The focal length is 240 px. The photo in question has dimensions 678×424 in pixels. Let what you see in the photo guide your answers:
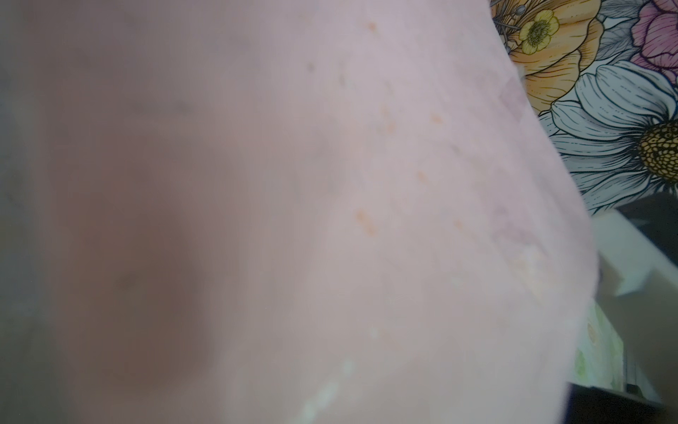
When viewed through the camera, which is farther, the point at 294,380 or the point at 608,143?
the point at 608,143

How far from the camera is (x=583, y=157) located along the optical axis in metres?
0.45

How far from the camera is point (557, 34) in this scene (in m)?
0.44

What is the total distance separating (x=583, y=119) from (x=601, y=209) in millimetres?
164

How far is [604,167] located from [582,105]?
0.11 metres

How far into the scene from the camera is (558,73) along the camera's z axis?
1.471 feet

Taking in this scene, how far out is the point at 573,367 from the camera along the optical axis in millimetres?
232

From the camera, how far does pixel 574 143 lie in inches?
18.00

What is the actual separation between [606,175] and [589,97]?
5.36 inches

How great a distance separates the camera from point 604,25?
395 millimetres

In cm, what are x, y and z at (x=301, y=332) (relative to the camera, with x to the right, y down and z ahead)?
(-1.3, 5.3, 10.5)

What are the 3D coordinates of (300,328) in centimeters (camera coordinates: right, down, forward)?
(-1.3, 5.1, 10.5)

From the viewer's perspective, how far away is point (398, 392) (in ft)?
0.39

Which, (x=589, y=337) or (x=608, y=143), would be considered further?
(x=608, y=143)

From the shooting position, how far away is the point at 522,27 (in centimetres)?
46.9

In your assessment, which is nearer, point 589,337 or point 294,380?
point 294,380

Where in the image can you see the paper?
(331,220)

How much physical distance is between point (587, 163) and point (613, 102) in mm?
100
